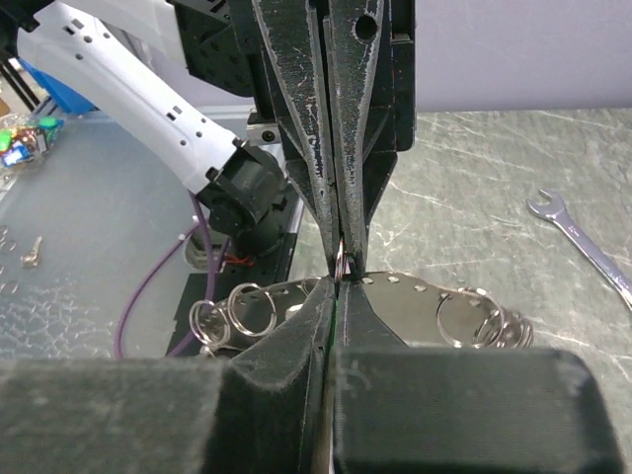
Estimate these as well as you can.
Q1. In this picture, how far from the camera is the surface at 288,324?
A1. 10.1 cm

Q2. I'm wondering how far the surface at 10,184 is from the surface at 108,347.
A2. 40.7 cm

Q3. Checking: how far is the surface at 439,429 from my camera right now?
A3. 2.9 cm

